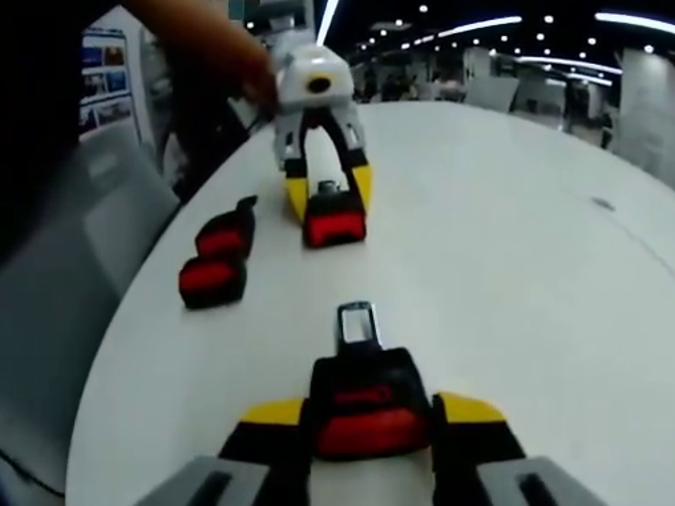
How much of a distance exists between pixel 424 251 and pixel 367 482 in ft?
0.578

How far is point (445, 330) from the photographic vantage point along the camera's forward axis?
0.153 m

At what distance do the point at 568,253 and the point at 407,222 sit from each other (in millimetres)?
163

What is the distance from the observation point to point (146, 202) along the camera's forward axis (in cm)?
33.8

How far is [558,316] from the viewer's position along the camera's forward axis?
14.3 centimetres

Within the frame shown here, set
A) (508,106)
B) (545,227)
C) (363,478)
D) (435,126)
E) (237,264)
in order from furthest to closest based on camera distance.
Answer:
(508,106), (435,126), (545,227), (237,264), (363,478)

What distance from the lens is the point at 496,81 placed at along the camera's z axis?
114.6cm

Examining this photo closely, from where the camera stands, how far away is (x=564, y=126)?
11.027ft

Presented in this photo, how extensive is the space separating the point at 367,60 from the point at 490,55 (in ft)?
8.015

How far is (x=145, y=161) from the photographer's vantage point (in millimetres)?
351

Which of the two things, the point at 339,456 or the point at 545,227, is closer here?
the point at 339,456

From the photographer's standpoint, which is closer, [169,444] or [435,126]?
[169,444]

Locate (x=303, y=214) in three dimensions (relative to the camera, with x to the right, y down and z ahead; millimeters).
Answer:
(-32, -36, 260)

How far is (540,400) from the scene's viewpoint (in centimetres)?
10.1

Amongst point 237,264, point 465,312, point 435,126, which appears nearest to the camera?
point 465,312

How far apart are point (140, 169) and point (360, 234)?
1.177 feet

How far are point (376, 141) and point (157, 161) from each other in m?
2.094

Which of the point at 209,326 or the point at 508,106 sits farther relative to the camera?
the point at 508,106

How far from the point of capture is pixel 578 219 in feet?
0.785

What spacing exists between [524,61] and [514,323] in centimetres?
606.7

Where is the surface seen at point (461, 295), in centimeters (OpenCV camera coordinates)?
(8.4, 2.8, 17.5)

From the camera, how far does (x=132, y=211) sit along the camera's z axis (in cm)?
30.6

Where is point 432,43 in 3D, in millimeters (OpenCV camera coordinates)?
(1710, -4169, 4102)
